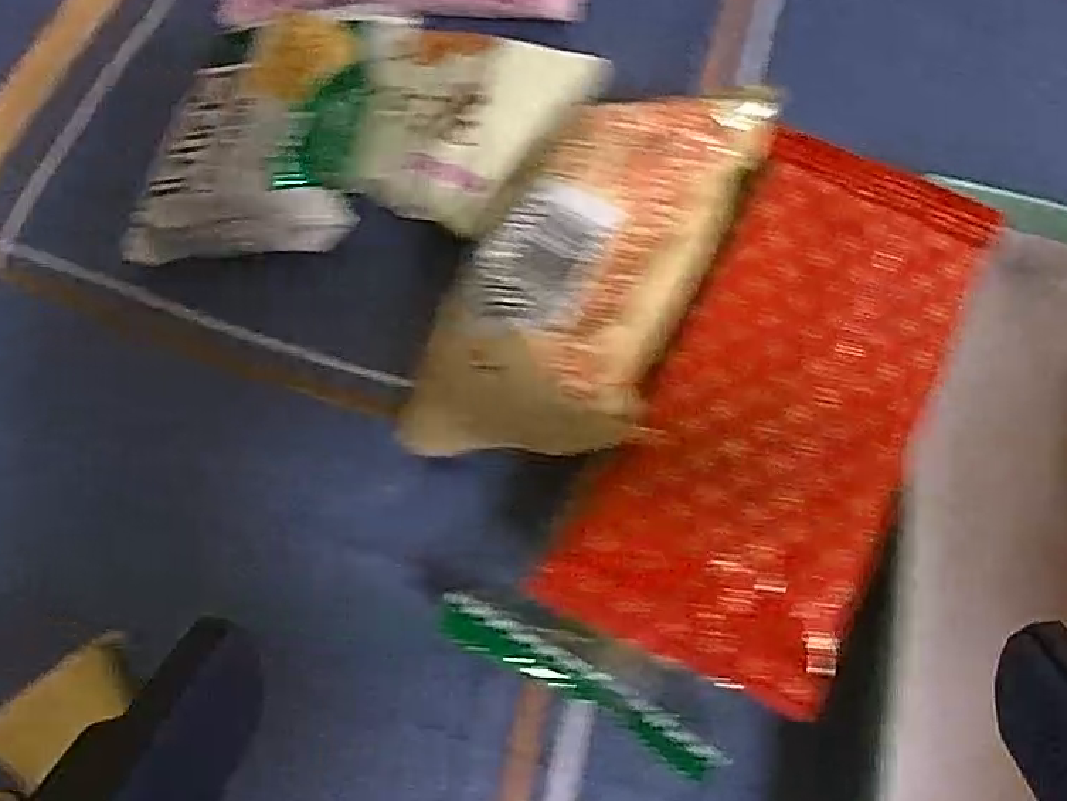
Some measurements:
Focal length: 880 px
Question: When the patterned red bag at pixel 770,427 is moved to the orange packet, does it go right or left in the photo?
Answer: left

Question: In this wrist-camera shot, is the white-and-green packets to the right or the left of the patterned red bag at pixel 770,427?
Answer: left

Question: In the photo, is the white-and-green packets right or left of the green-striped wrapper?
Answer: left

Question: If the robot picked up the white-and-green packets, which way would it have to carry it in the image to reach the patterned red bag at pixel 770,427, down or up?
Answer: down

